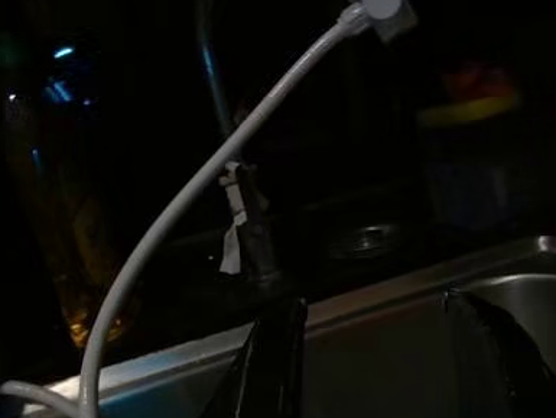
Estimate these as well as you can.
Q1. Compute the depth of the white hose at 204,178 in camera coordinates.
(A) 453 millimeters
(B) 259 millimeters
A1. A

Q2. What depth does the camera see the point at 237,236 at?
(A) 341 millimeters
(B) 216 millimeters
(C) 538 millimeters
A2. C

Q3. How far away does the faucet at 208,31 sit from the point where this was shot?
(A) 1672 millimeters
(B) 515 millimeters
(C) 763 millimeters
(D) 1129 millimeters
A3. B

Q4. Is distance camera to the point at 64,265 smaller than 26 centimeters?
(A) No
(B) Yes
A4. A

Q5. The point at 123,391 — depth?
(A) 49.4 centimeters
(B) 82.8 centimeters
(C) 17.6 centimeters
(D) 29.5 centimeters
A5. A

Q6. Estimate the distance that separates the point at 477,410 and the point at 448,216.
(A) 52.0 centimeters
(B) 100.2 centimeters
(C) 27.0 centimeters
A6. A

